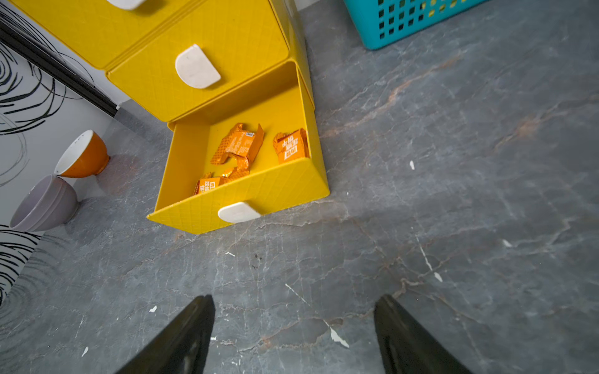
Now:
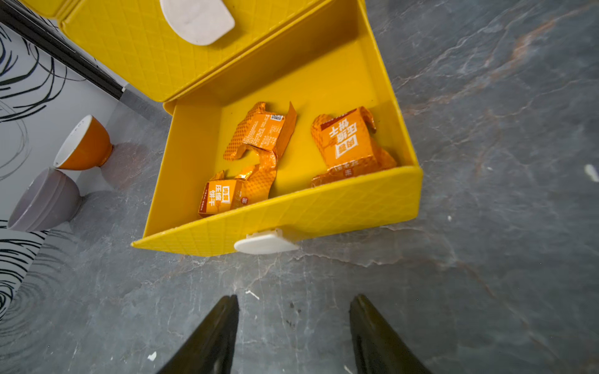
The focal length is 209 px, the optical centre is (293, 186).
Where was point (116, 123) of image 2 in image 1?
[111, 137]
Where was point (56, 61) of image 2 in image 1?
[57, 81]
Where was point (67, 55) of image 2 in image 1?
[68, 77]
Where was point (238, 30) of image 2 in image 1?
[223, 80]
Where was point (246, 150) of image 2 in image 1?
[228, 157]
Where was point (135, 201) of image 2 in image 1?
[134, 201]
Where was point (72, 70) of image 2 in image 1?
[71, 90]
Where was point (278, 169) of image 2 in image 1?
[250, 169]
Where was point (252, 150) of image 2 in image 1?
[232, 156]
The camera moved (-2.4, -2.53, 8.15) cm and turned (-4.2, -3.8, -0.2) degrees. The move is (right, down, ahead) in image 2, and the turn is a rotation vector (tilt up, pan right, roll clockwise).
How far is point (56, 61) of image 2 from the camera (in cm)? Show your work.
In image 1: (57, 81)
Lens distortion: small, but non-square pixels can throw off triangulation
Depth by eye ~ 54.8 cm
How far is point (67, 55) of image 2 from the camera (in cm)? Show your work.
In image 1: (68, 77)
Lens distortion: small, but non-square pixels can throw off triangulation
Depth by eye ~ 55.4 cm
